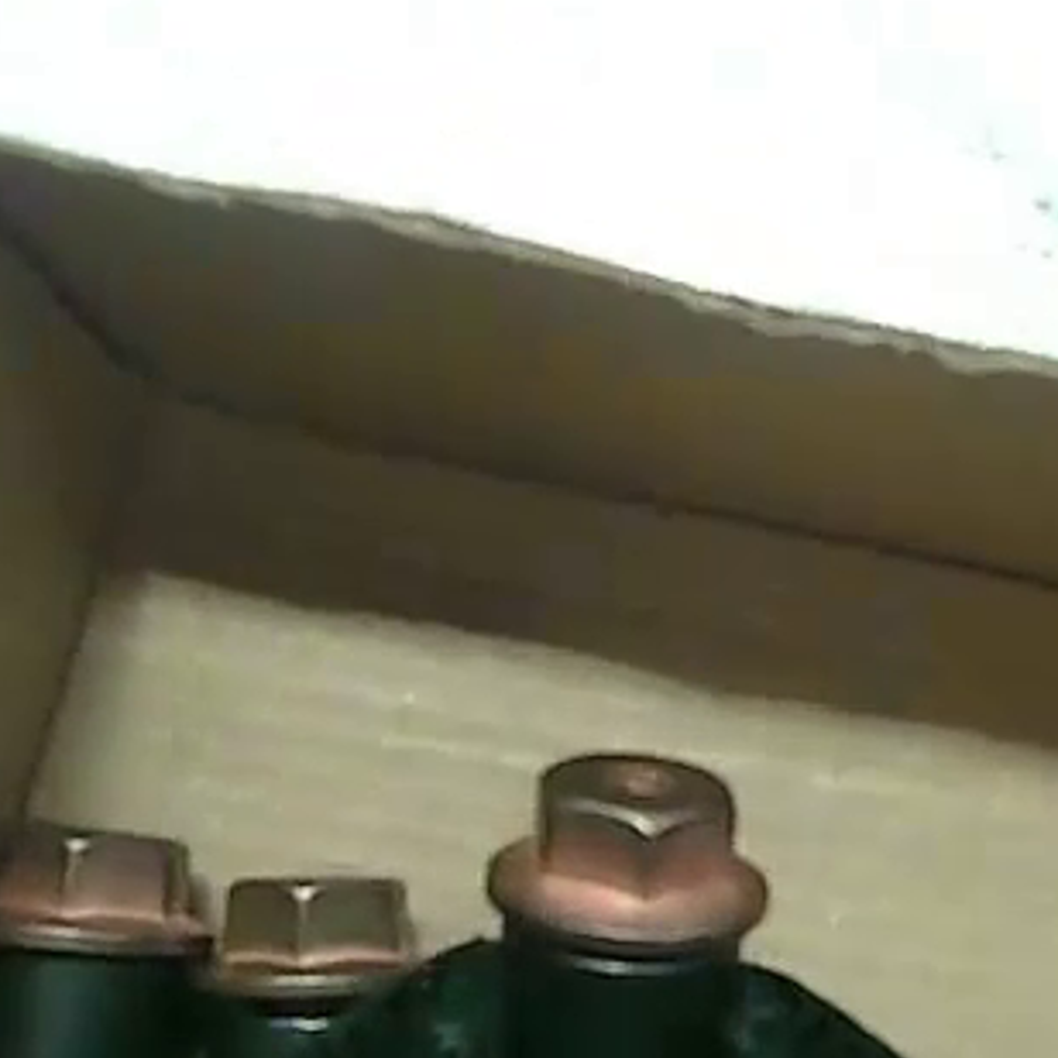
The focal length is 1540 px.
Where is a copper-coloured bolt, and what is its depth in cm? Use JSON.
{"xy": [630, 863], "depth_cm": 11.7}
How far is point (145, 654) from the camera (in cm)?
14.8
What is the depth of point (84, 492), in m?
0.14
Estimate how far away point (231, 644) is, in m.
0.15
